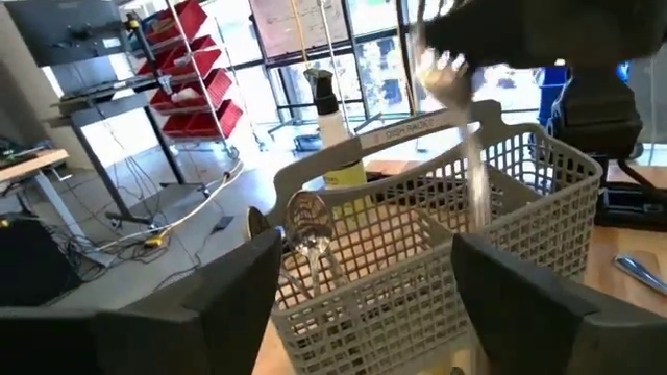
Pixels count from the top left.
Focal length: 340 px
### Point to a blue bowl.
Not in frame.

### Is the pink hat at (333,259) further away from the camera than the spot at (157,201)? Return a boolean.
Not found.

### Locate a spoon bowl with one point.
(310,213)

### Looking at this photo, what's the depth of the spot at (242,130), in feet?
Around 12.5 ft.

